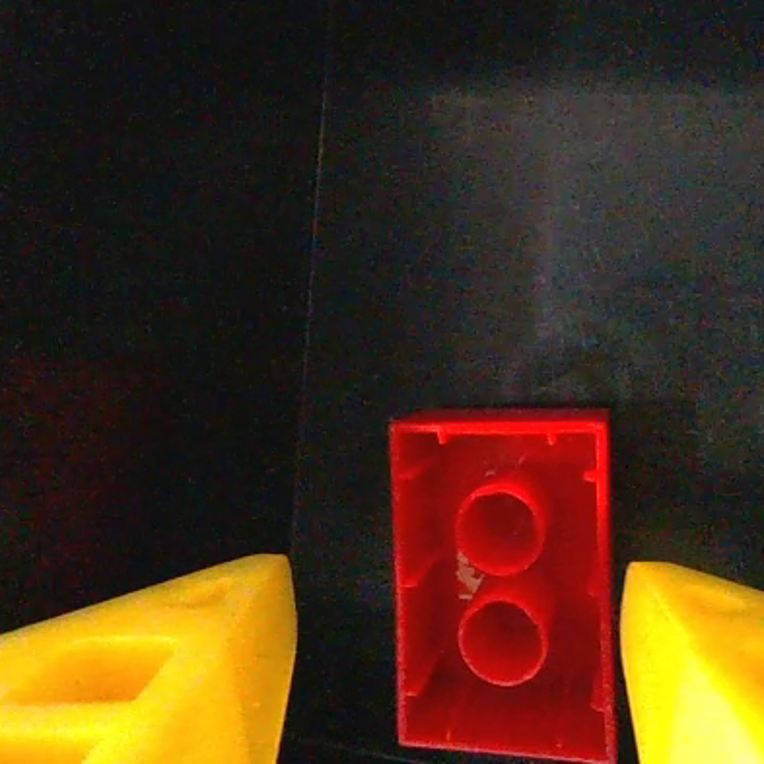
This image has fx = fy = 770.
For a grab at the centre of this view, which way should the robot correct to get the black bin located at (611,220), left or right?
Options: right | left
right
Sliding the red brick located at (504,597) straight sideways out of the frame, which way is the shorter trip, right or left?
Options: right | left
right
